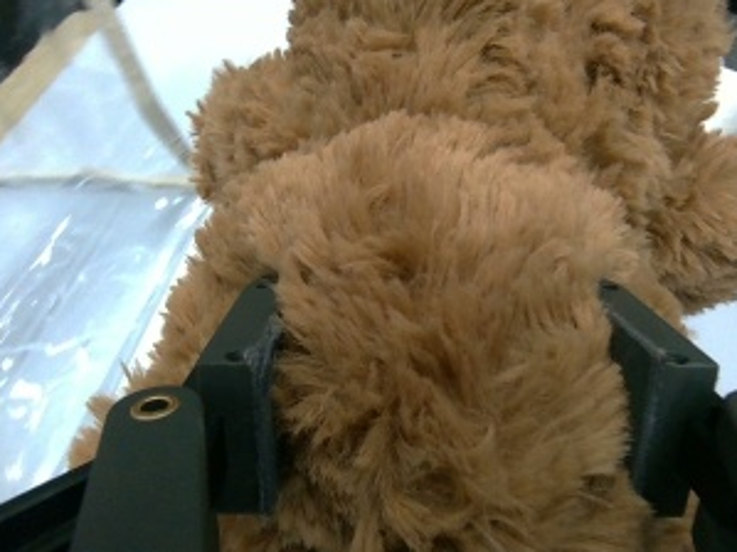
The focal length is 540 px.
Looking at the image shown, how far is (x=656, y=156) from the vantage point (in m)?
0.11

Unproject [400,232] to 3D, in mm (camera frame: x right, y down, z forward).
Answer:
(5, -7, 81)

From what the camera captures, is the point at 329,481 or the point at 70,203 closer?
the point at 329,481

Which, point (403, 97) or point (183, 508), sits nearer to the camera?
point (183, 508)

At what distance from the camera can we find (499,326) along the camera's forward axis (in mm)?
73

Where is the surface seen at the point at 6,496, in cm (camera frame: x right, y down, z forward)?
(-16.7, 10.2, 24.9)

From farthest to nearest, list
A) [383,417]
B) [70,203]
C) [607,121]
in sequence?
[70,203], [607,121], [383,417]

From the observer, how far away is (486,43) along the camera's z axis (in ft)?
0.35

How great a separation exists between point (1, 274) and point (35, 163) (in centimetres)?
9.1

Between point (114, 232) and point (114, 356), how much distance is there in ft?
0.29

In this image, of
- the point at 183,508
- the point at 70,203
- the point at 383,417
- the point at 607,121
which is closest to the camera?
the point at 183,508

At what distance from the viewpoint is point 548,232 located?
81 mm

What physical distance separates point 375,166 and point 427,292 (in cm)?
2.8

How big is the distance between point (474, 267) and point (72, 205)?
34.7 cm

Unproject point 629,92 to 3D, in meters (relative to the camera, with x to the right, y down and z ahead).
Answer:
(0.054, -0.038, 0.108)

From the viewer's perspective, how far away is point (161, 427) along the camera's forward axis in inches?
2.39

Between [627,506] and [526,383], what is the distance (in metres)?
0.02

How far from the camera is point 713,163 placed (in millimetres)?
123

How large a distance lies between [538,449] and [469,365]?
1.3 cm

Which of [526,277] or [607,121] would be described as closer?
[526,277]

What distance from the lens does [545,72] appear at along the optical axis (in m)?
0.10

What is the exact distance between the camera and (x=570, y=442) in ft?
0.22

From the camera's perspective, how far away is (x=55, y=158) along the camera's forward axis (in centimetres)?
37.5
